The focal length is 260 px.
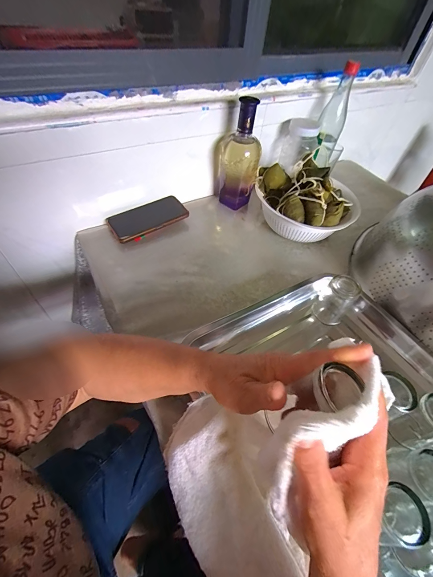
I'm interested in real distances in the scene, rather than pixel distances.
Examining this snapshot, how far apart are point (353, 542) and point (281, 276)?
401mm

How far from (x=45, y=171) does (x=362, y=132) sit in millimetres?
886

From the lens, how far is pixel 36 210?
1.539ft

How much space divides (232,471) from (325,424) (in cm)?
16.0

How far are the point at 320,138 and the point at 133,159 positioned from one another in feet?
1.487

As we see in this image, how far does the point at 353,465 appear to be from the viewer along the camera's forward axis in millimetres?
184

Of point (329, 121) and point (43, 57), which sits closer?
point (43, 57)

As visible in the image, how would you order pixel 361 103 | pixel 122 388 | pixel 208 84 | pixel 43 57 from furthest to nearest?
pixel 361 103, pixel 208 84, pixel 43 57, pixel 122 388

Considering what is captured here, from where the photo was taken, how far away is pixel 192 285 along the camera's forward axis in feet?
1.567

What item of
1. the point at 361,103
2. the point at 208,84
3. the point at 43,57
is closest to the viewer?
the point at 43,57

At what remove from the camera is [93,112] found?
1.386ft

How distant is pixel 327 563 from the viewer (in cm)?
16.9

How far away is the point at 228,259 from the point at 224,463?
355 millimetres

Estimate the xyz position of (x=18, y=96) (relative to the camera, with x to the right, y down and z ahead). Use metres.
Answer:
(-0.275, -0.268, 0.364)

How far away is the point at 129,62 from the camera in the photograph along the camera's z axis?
399mm

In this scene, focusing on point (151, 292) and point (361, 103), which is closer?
point (151, 292)

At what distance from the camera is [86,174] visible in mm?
480

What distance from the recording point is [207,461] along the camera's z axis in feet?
0.922

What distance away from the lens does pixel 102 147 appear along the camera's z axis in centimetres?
45.3

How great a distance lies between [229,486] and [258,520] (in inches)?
1.47

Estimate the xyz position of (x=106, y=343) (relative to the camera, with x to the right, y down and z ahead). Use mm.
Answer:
(-138, 69, 328)

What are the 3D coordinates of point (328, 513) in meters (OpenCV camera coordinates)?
(0.072, 0.144, 0.167)
